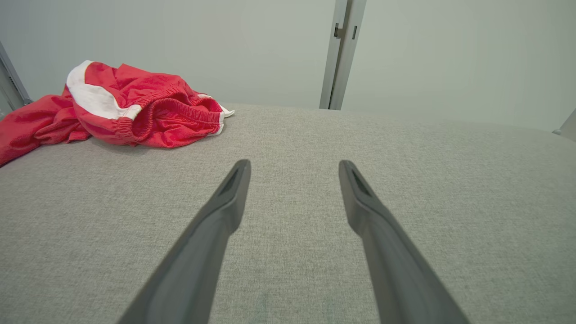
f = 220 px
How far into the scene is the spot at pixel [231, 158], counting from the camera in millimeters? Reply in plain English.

Seen from the camera, the spot at pixel [231, 158] lies at a depth of 277 millimetres.

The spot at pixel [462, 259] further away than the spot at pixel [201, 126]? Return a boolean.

False

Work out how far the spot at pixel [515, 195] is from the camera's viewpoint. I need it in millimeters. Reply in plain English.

The estimated depth of the spot at pixel [515, 195] from the camera is 259 millimetres.

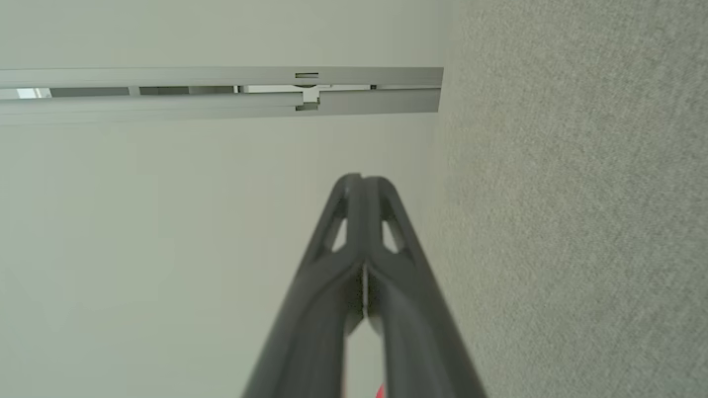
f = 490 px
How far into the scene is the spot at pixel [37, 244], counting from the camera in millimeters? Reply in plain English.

Seen from the camera, the spot at pixel [37, 244] lies at a depth of 802 millimetres.

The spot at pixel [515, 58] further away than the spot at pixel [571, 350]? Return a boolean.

True

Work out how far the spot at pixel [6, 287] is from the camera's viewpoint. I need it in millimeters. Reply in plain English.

The estimated depth of the spot at pixel [6, 287] from the camera is 842 millimetres.

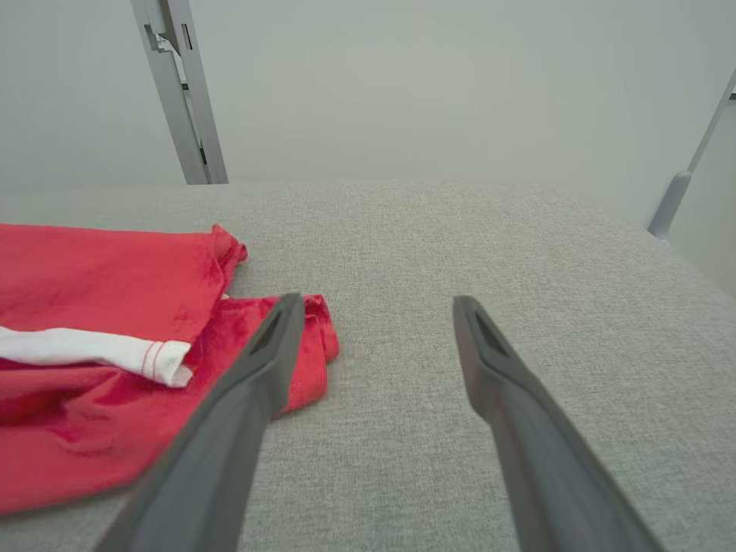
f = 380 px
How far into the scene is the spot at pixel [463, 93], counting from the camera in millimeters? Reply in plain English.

Seen from the camera, the spot at pixel [463, 93] lies at a depth of 661 millimetres.

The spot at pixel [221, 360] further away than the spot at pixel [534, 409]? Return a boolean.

True

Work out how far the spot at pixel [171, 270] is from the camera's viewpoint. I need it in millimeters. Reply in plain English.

The estimated depth of the spot at pixel [171, 270] from the camera is 238 millimetres.

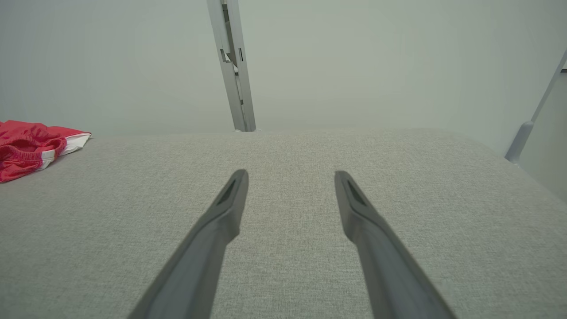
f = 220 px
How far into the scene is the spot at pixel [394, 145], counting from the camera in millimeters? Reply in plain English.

Seen from the camera, the spot at pixel [394, 145] lies at a depth of 374 millimetres.

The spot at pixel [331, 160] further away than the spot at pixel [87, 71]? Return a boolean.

False

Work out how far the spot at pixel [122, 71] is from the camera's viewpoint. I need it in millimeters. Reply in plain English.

The estimated depth of the spot at pixel [122, 71] from the camera is 695 millimetres.

